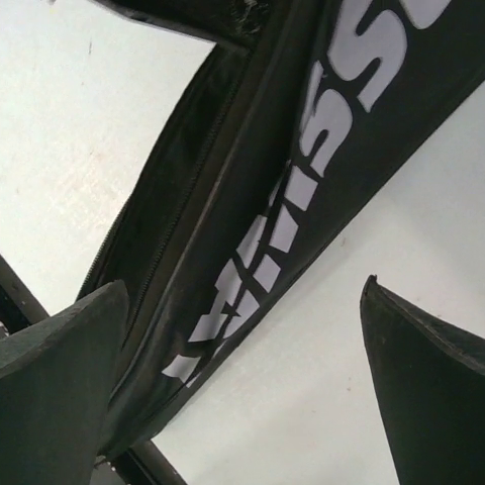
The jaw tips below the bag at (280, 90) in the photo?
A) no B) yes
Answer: B) yes
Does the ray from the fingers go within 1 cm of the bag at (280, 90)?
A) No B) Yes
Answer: A) No
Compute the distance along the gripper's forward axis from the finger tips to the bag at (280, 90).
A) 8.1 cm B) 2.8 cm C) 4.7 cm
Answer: A) 8.1 cm
